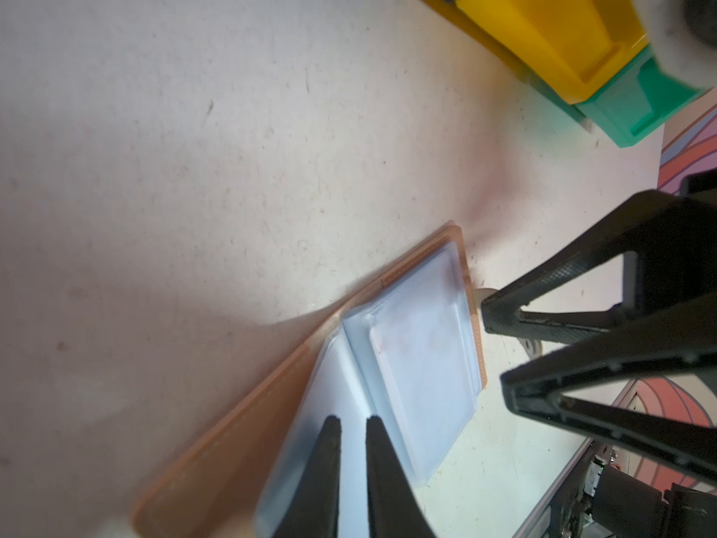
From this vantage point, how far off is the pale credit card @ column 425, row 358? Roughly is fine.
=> 147 mm.
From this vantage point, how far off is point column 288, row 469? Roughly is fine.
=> 113 mm.
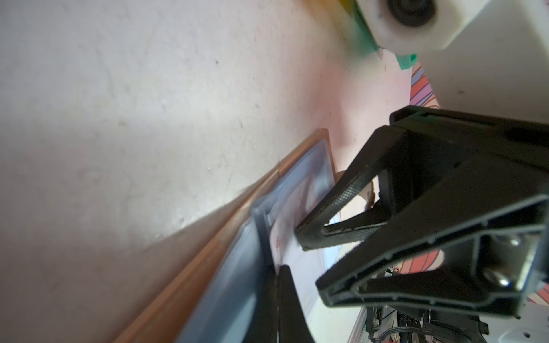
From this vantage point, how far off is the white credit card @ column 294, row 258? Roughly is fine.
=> 117 mm.
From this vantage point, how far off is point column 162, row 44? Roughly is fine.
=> 52 mm.
